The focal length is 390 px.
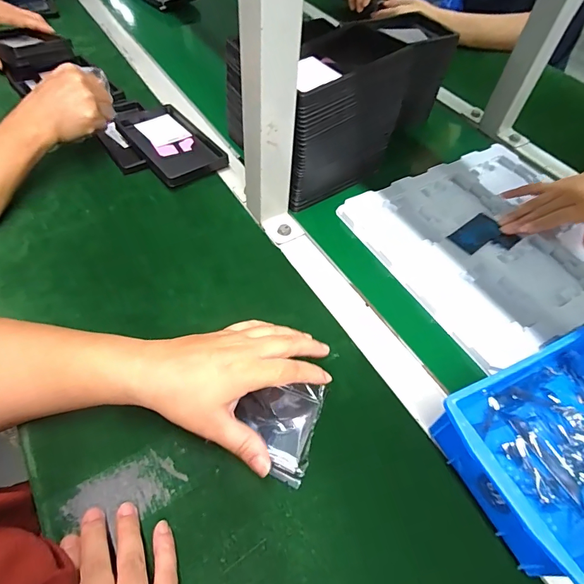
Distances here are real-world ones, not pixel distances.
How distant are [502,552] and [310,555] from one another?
15.6cm

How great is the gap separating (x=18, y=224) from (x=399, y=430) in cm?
48.5

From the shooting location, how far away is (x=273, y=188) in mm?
459

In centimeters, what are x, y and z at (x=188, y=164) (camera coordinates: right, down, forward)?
(-13.9, -17.1, 51.8)

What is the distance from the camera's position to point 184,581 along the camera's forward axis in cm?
26.9

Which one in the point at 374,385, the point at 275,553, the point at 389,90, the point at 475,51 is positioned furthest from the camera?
the point at 475,51

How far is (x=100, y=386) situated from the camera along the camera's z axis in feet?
0.90

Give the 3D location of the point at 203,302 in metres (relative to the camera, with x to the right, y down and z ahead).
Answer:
(-0.094, 0.011, 0.410)

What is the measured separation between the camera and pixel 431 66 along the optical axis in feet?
1.82

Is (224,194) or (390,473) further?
(224,194)

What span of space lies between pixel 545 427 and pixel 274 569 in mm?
261

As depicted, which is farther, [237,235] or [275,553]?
[237,235]

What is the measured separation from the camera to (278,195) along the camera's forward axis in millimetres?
470

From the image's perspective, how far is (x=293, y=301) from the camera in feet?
1.38

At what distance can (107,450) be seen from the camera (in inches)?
12.48

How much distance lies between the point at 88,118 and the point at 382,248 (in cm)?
37.8

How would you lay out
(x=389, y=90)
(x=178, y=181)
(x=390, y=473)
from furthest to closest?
(x=178, y=181)
(x=389, y=90)
(x=390, y=473)

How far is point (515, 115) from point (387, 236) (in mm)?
369

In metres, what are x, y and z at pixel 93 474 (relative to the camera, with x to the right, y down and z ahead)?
(-0.158, 0.145, 0.307)

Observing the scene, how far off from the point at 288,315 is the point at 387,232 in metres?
0.18

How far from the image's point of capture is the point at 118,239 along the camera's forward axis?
1.476 feet

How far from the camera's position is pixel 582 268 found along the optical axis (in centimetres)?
47.1

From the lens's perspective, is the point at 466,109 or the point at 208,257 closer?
the point at 208,257
